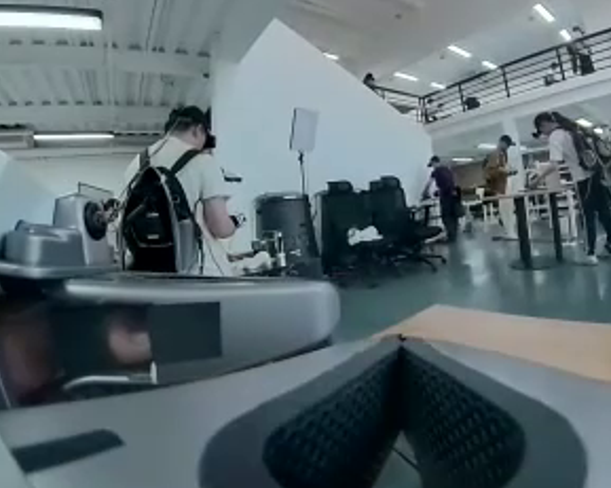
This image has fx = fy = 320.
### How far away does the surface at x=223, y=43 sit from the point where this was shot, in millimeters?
I'd estimate 2839 mm.

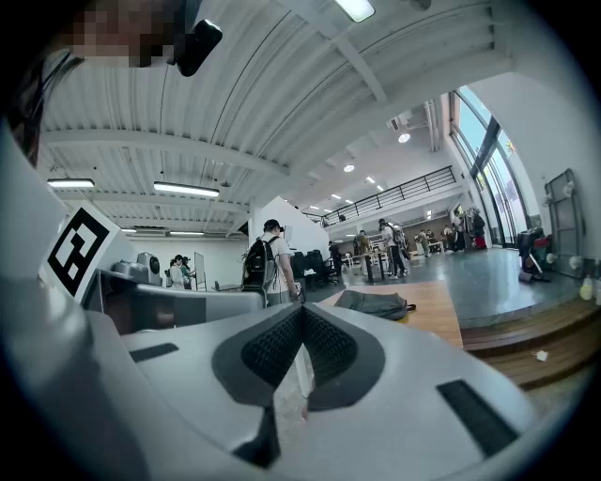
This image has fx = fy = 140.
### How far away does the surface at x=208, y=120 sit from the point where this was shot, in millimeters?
I'd estimate 1282 mm.

